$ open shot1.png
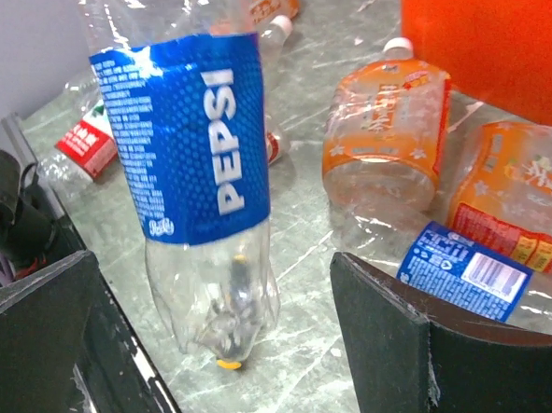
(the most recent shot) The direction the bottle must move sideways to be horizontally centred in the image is right.
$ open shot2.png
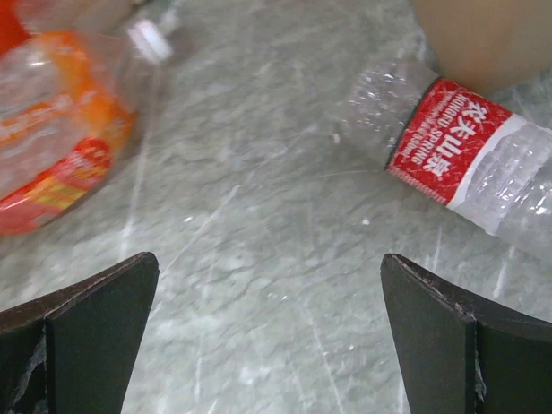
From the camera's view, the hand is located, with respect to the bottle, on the left.
